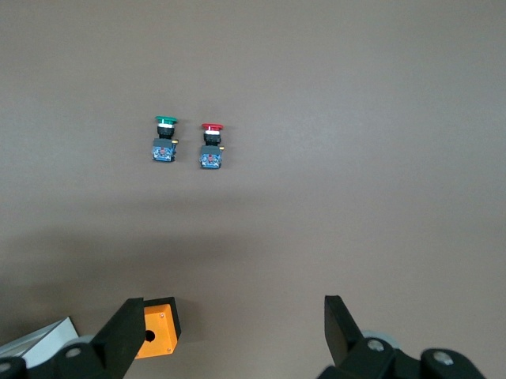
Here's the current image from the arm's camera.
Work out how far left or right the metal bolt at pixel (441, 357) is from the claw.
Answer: 6.8 centimetres right, roughly.
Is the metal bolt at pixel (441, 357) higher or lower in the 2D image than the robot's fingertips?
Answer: The metal bolt at pixel (441, 357) is lower in the 2D image.
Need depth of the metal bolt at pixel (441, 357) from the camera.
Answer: It's roughly 9.5 centimetres from the lens.
